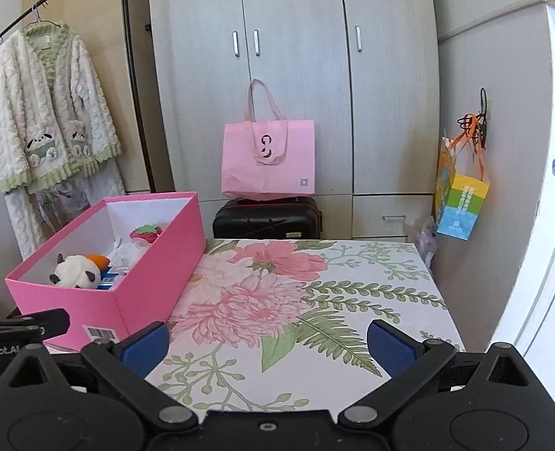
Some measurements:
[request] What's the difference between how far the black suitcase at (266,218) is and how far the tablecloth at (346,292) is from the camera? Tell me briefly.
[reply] 57.4 cm.
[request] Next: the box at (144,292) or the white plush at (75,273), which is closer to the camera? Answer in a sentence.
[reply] I'd say the box.
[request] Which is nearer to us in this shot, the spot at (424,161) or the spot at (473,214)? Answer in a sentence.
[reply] The closer one is the spot at (473,214).
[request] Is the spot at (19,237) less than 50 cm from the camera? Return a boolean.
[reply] False
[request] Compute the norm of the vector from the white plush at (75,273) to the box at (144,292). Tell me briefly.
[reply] Roughly 14.9 cm.
